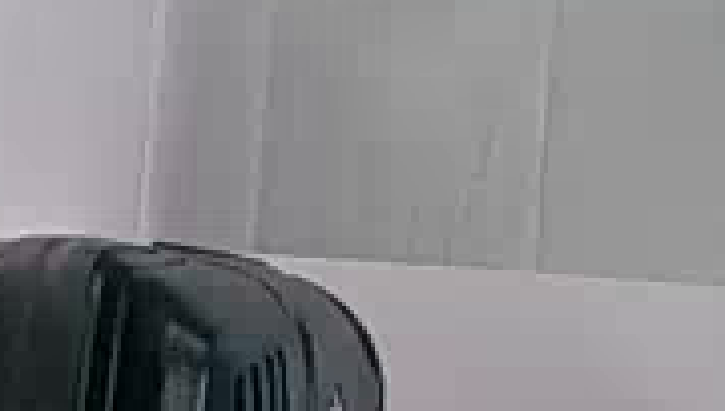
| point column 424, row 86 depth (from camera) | 36.4 in |
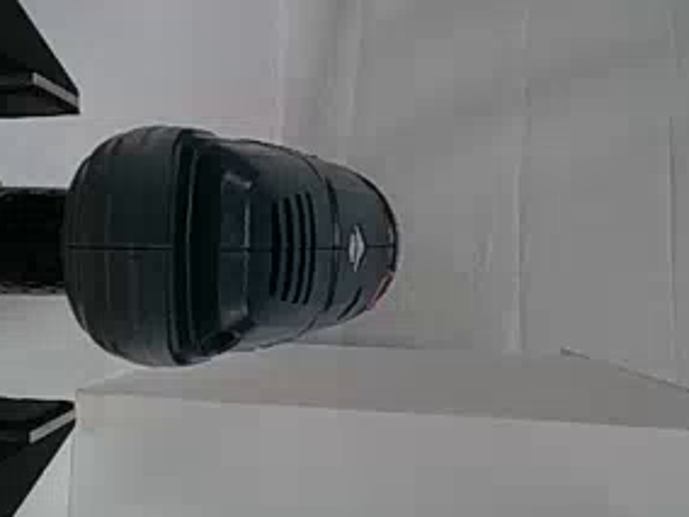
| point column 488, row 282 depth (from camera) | 33.5 in |
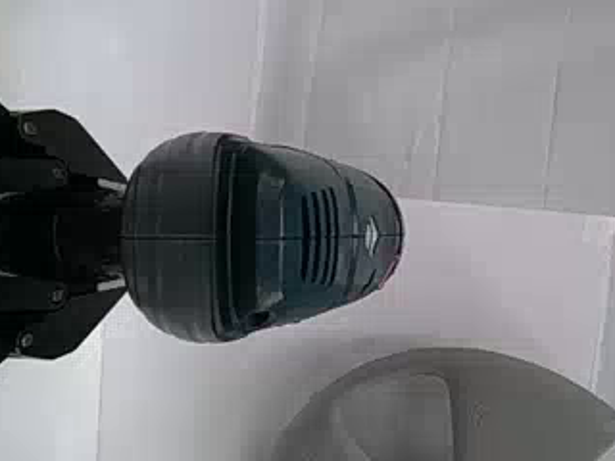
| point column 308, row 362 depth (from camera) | 13.3 in |
